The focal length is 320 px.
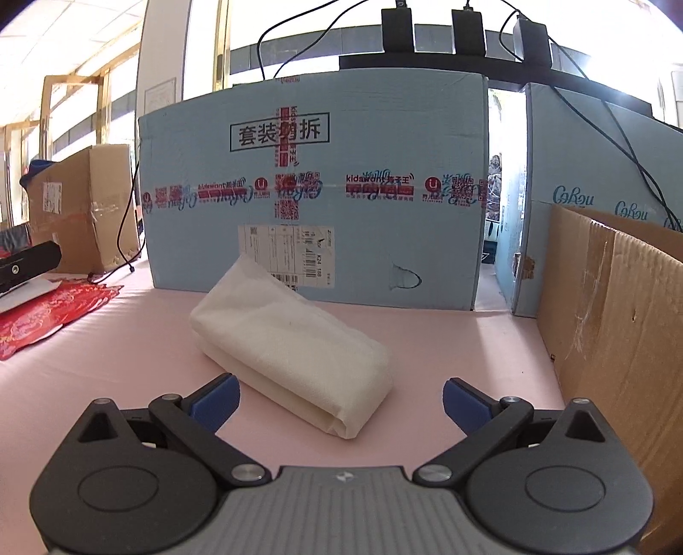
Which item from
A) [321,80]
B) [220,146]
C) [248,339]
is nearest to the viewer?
[248,339]

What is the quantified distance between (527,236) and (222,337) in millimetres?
323

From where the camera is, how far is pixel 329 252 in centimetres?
37.1

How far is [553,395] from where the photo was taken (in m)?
0.21

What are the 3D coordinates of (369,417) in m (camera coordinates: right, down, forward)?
(0.017, 0.072, 0.194)

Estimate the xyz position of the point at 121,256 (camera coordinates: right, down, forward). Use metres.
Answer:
(-0.497, -0.105, 0.589)

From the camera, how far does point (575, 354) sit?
195 millimetres

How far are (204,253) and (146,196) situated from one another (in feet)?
0.45

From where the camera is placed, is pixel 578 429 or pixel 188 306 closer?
pixel 578 429

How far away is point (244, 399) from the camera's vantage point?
22.5cm

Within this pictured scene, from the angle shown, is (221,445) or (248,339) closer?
(221,445)

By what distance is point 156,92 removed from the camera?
150.1 cm

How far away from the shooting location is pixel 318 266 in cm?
38.0

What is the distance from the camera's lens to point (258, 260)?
0.40 meters

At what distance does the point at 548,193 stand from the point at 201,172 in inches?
16.59

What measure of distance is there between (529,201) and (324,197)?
23.1 cm

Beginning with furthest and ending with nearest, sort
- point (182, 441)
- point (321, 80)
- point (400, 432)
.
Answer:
1. point (321, 80)
2. point (400, 432)
3. point (182, 441)

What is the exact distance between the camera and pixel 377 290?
1.226 feet

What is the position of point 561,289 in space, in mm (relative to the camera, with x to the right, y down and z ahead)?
(204, -13, 248)

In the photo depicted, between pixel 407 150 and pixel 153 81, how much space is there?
2.21 metres

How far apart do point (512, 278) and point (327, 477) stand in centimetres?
36.9

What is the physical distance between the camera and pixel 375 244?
0.35 metres
